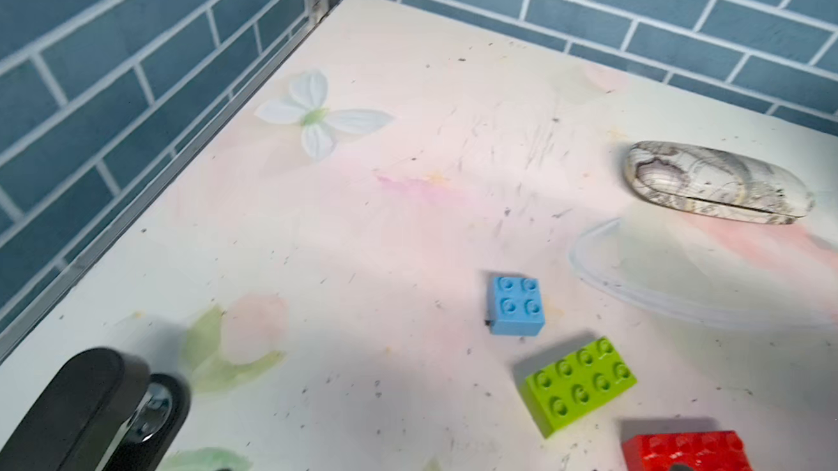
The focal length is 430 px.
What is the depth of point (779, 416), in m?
0.28
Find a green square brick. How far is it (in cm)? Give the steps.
Position in the image: (588, 378)
Opposite edges: (530, 410), (622, 359)
Span in pixels = sqrt((622 - 530)**2 + (410 - 359)**2) = 105 px
Real span ~ 6.6 cm
Distance from the camera = focal length * real span / span in pixels = 430 * 6.6 / 105 = 27.0 cm
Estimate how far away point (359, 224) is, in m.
0.33
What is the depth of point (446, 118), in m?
0.42
